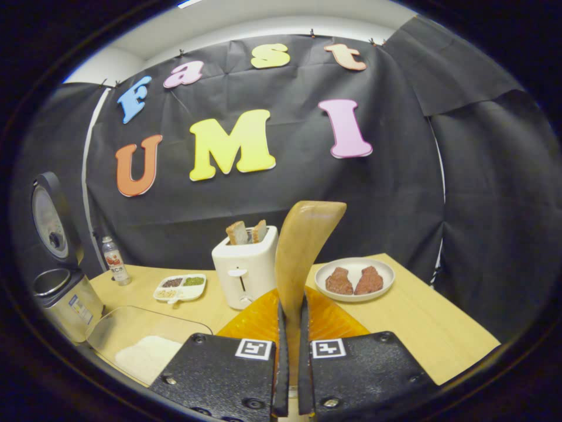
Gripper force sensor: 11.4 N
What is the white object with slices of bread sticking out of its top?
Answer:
It is a toaster.
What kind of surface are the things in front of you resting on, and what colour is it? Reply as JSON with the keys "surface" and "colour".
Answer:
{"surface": "table", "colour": "light wood"}
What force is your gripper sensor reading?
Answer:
11.4 N
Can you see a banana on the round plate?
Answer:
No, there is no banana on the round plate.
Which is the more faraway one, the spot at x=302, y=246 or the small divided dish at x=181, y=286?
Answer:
The small divided dish
